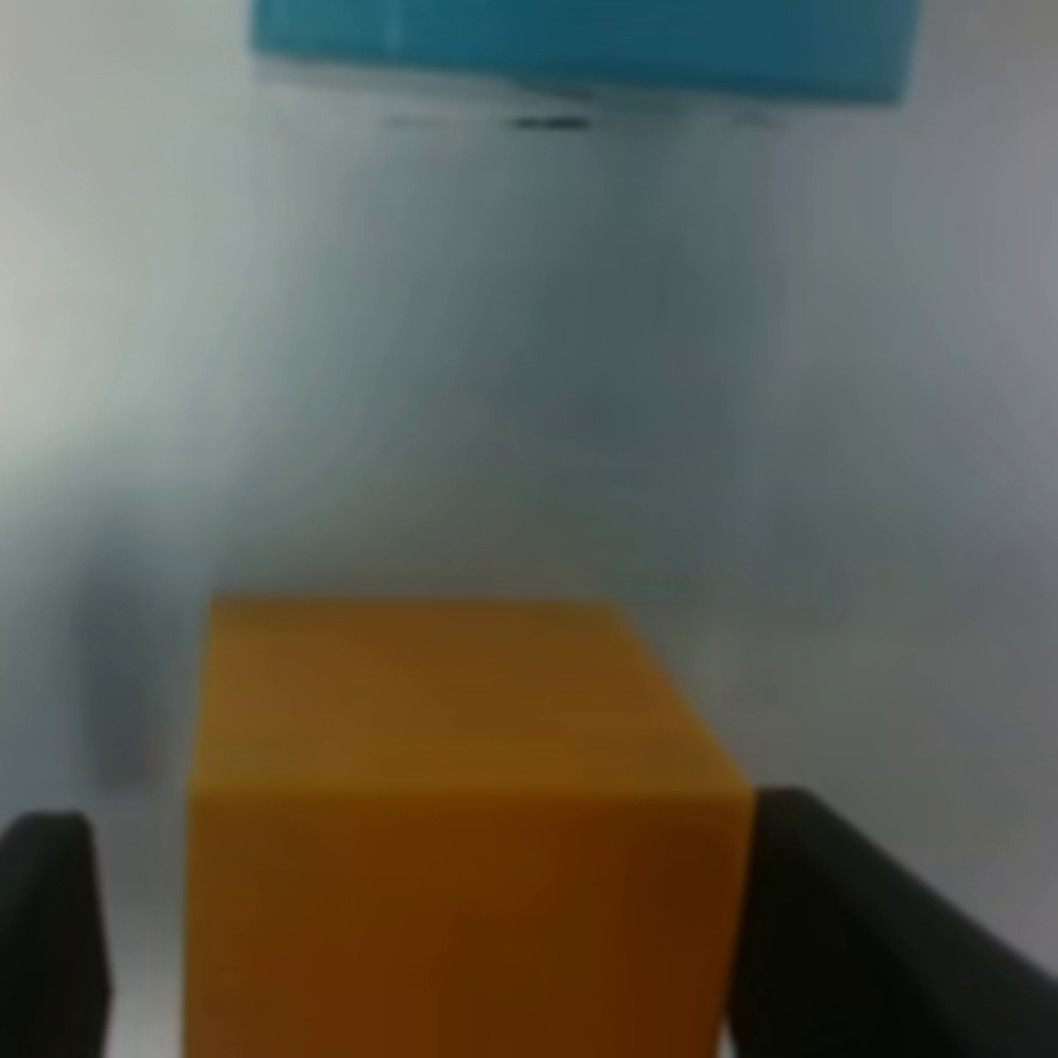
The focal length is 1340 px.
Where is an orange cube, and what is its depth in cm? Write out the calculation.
Position in the image: (459, 816)
Endpoints: (188, 828), (750, 828)
Size in the image = 750 - 188 = 562 px
Actual size ~ 3.9 cm
Depth = focal length * actual size / size in the image = 1340 * 3.9 / 562 = 9.3 cm
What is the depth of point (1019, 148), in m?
0.123
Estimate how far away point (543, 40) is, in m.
0.104
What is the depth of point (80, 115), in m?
0.115
